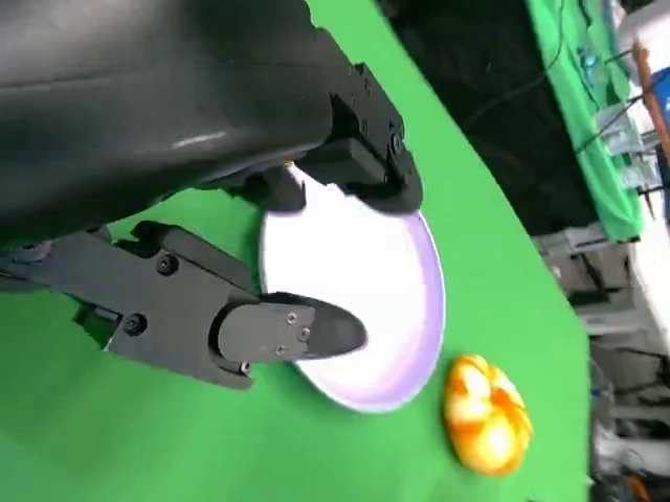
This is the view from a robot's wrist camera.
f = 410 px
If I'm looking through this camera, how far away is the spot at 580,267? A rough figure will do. 286 cm.
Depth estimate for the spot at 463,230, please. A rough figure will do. 48 cm.
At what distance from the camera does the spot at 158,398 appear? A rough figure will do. 21 cm.
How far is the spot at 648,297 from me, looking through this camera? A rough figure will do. 100 cm.
